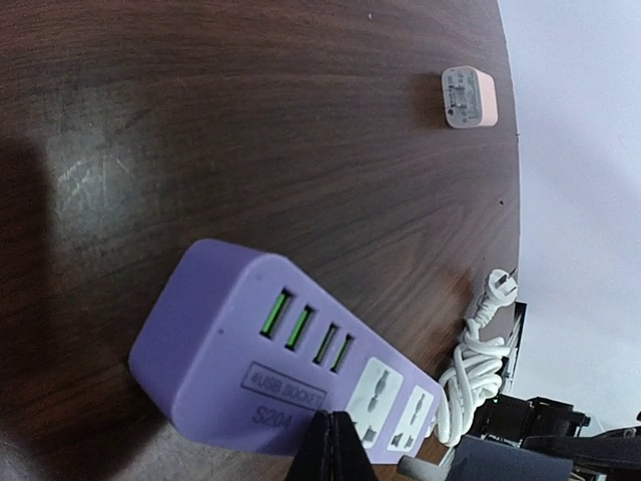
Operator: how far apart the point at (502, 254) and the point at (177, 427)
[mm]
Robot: 395 mm
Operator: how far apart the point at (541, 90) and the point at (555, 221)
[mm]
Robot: 200 mm
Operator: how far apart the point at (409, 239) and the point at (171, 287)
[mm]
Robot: 134 mm
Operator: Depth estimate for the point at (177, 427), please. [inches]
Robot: 2.4 in
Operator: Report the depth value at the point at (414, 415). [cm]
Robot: 14.9 cm
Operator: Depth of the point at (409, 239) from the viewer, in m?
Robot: 0.184 m
